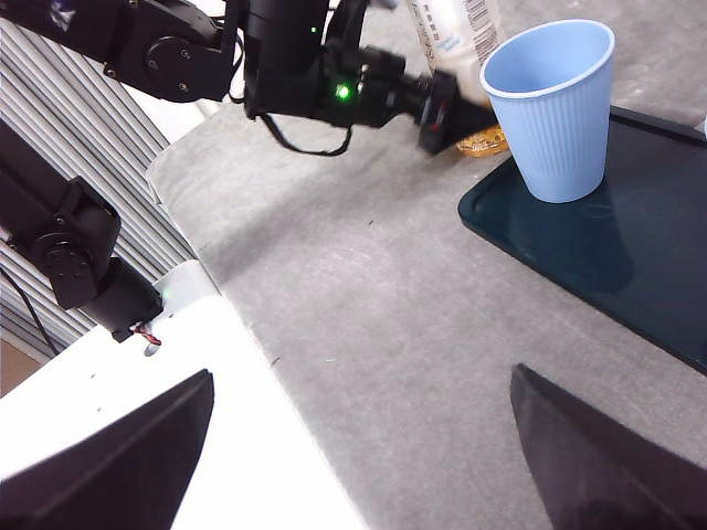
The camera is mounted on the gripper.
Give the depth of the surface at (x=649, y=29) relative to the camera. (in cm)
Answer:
~47.1 centimeters
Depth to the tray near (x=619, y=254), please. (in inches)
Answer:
~12.8 inches
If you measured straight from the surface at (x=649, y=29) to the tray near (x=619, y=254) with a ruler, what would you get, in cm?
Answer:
~28.1 centimeters
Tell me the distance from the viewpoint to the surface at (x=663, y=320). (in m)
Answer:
~0.285 meters
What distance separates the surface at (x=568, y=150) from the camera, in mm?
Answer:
~330 millimeters
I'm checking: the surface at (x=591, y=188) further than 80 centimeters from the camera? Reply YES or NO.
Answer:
NO
